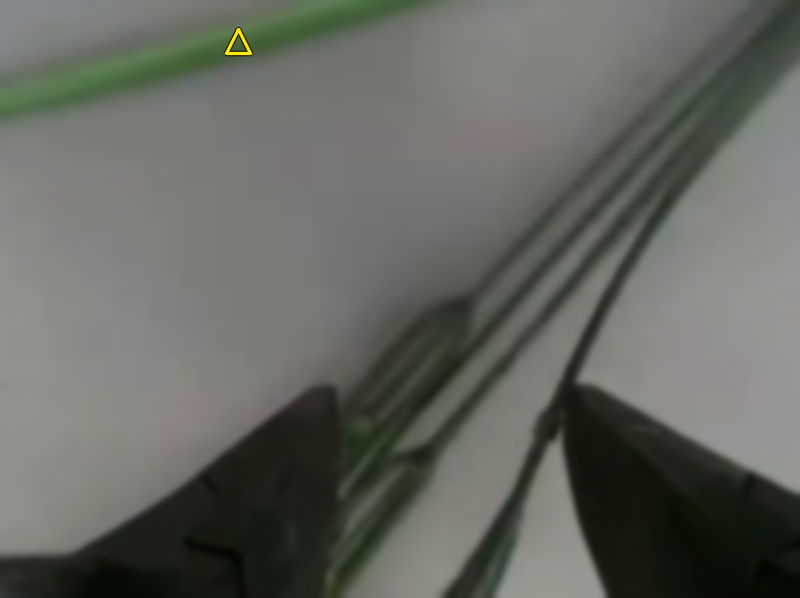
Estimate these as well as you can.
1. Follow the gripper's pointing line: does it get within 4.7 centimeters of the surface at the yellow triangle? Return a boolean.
false
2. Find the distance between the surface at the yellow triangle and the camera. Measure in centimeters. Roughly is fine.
10 centimeters
